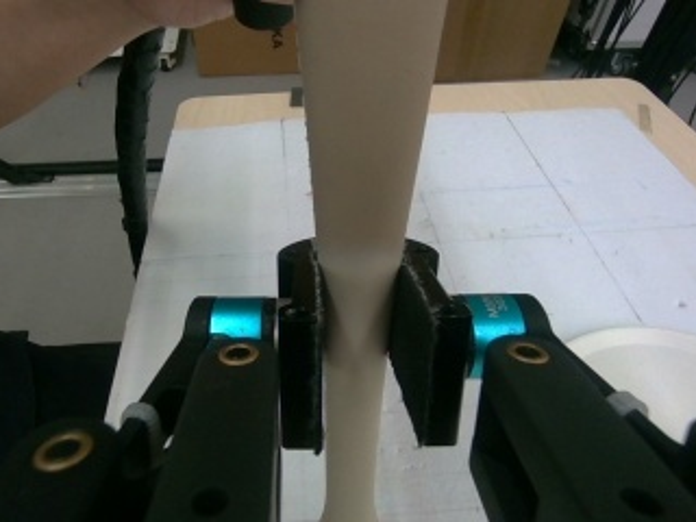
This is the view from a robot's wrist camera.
Prompt: In this picture, how far from the camera is the shaft at (364, 164)? Answer in a sentence.
Response: That's 7.2 cm.

Prompt: The point at (664, 135) — depth? Tell me briefly.
Response: 56.1 cm or so.

Prompt: Not the pixel distance, the real one: how far is the shaft at (364, 164) from the point at (636, 214)? Tell me briefly.
Response: About 44.9 cm.

Prompt: From this vantage point, how far off is the point at (505, 59)? Tell me briefly.
Response: About 201.7 cm.

Prompt: Depth estimate for the point at (688, 353), please. Answer in a sentence.
Response: I'd estimate 33.1 cm.

Prompt: the point at (318, 270) or the point at (401, 477) nearer to camera
Answer in a sentence.
Response: The point at (318, 270) is closer to the camera.

